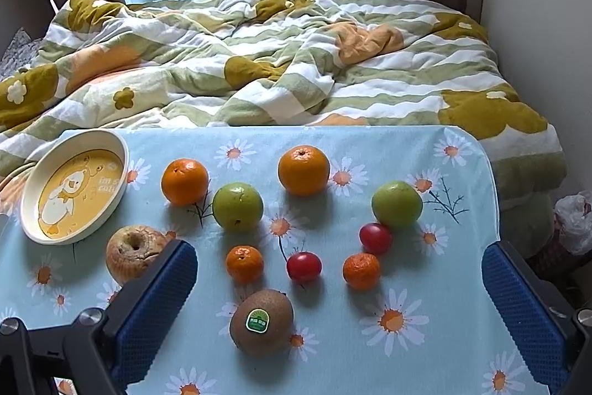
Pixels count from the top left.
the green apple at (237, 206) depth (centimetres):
32.6
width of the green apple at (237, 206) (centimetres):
5.4
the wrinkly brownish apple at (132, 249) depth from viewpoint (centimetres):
27.5
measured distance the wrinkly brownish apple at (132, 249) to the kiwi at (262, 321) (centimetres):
14.4
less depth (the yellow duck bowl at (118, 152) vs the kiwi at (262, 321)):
kiwi
